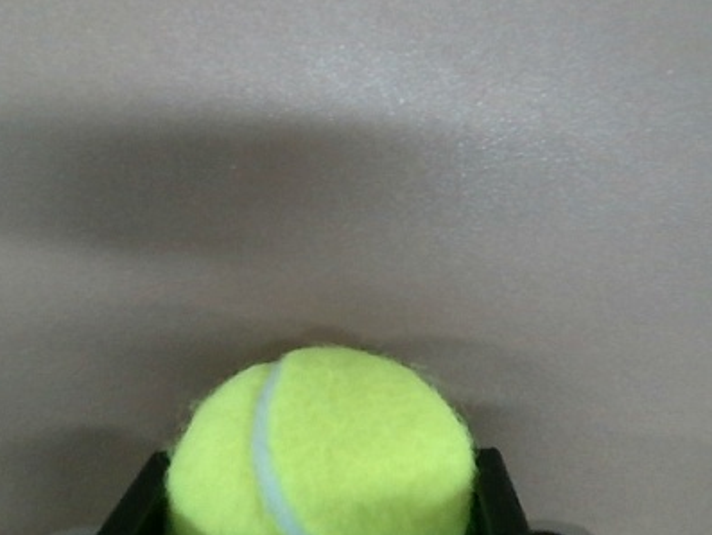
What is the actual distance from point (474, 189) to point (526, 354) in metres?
0.044

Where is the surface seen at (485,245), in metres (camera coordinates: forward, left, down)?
(0.171, -0.032, -0.006)

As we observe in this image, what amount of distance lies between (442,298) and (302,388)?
0.050m

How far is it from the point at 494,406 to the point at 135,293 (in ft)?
0.306

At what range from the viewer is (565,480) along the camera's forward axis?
0.596ft

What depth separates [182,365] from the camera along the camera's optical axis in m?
0.173

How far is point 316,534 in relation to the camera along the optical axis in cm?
11.9

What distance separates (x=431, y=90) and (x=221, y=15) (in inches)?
2.06

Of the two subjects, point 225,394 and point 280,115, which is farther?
point 280,115

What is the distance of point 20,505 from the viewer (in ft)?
0.579

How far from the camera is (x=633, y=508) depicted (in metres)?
0.184

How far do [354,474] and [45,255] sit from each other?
0.307 ft

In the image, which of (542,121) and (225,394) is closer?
(225,394)

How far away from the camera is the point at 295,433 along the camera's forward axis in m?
0.128

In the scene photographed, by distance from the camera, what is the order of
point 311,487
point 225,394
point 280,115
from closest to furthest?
point 311,487 < point 225,394 < point 280,115

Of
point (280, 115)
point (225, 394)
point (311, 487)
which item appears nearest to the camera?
point (311, 487)

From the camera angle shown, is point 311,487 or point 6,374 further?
point 6,374

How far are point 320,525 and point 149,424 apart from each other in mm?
71

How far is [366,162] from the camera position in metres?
0.166

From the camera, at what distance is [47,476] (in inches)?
6.92

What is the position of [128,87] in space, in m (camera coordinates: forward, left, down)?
(0.161, 0.053, -0.042)

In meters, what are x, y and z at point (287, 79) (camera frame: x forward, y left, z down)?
(0.162, 0.016, -0.044)

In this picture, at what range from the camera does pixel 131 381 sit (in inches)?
6.80
